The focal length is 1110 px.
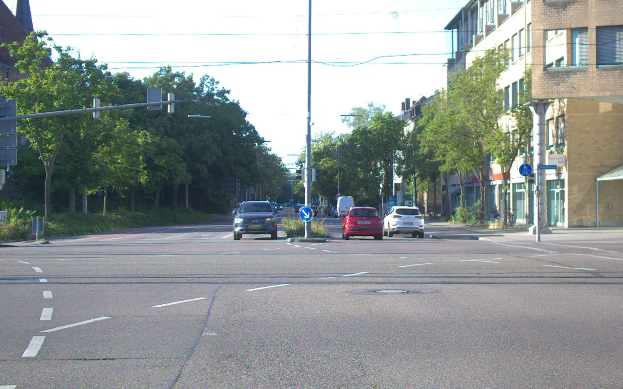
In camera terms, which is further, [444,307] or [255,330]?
[444,307]

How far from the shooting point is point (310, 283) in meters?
19.1

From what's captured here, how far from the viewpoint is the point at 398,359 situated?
9787 millimetres

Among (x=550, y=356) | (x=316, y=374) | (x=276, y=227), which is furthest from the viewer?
(x=276, y=227)

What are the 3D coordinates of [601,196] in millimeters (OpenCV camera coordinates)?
(17365, 380, 66203)

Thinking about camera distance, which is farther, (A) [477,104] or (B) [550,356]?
(A) [477,104]

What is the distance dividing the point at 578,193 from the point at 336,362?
192 ft

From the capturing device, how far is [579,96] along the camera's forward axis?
184ft

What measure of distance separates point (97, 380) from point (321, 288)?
9.16 meters

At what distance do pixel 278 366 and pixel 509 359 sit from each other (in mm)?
2051

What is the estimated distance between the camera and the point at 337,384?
28.2 ft

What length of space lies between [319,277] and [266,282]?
147 cm

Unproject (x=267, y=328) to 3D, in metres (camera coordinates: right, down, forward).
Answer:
(-0.46, 1.50, 12.12)

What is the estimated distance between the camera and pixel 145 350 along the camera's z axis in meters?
10.5

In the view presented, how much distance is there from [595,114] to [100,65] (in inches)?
1183

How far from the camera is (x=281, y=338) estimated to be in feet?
37.3

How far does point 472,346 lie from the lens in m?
10.6

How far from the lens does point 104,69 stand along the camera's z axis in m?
68.8

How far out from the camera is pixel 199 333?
38.7ft

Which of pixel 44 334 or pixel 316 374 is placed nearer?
pixel 316 374

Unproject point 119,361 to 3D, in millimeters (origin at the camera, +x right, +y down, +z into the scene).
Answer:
(-1694, 1522, 9936)

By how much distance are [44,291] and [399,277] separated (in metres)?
6.68

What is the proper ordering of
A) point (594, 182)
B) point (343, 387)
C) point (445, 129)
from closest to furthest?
point (343, 387)
point (594, 182)
point (445, 129)
